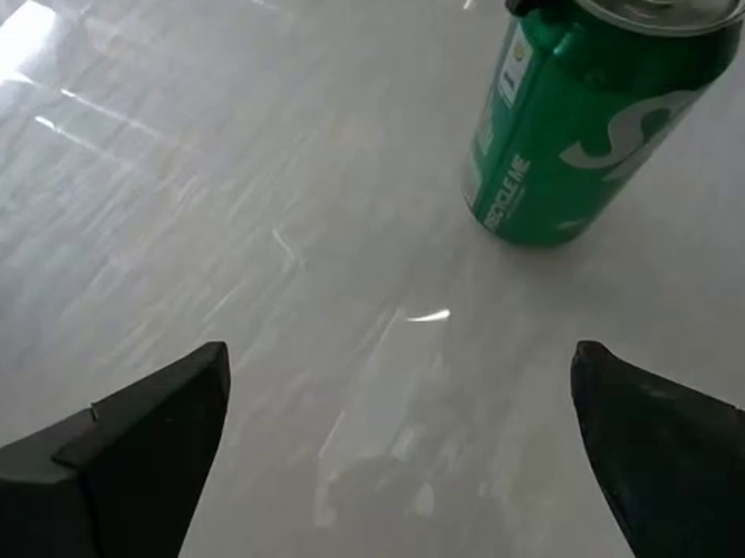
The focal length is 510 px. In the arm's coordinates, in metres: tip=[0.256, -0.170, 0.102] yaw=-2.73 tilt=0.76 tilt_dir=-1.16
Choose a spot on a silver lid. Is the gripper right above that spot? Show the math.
Silver lid: pixel (666, 21)
Going straight down, the gripper lands at: (380, 433)
Offset right in the image ≈ 0.074 m
Offset up in the image ≈ 0.093 m
Image right, in the arm's axes = (cos(yaw), sin(yaw)) = (cos(-2.73), sin(-2.73)) = (-0.916, -0.400)
Image up, in the arm's axes = (-sin(yaw), cos(yaw)) = (0.400, -0.916)
Move = offset right × image right + offset up × image up = 0.074 × (-0.916, -0.400) + 0.093 × (0.400, -0.916) = (-0.031, -0.115) m
New position = tip + move = (0.256, -0.170) + (-0.031, -0.115) = (0.225, -0.285) m
Length of the move = √((-0.031)² + (-0.115)²) = 0.119 m
Lined up (within 0.02 m)? 0.119 ≥ 0.02, so no
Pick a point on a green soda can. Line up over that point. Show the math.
Green soda can: pixel (613, 60)
Going straight down, the gripper lands at: (380, 433)
Offset right in the image ≈ 0.063 m
Offset up in the image ≈ 0.088 m
Image right, in the arm's axes = (cos(yaw), sin(yaw)) = (cos(-2.73), sin(-2.73)) = (-0.916, -0.400)
Image up, in the arm's axes = (-sin(yaw), cos(yaw)) = (0.400, -0.916)
Move = offset right × image right + offset up × image up = 0.063 × (-0.916, -0.400) + 0.088 × (0.400, -0.916) = (-0.023, -0.106) m
New position = tip + move = (0.256, -0.170) + (-0.023, -0.106) = (0.233, -0.276) m
Length of the move = √((-0.023)² + (-0.106)²) = 0.108 m
Lined up before moving (within 0.02 m)? 0.108 ≥ 0.02, so no
